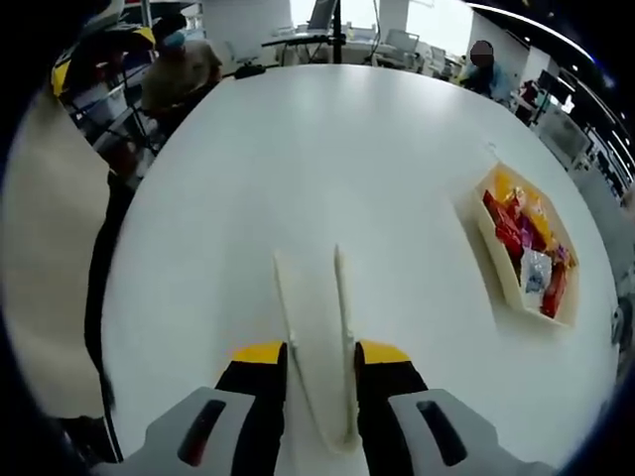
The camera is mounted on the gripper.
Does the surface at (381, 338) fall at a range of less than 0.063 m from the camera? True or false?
false
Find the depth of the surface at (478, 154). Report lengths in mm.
241 mm
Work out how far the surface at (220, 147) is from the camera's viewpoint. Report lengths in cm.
23.4 cm
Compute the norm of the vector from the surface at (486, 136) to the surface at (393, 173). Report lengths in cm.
31.0 cm
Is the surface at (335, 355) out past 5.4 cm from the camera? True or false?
true
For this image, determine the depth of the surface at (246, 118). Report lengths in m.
0.275 m
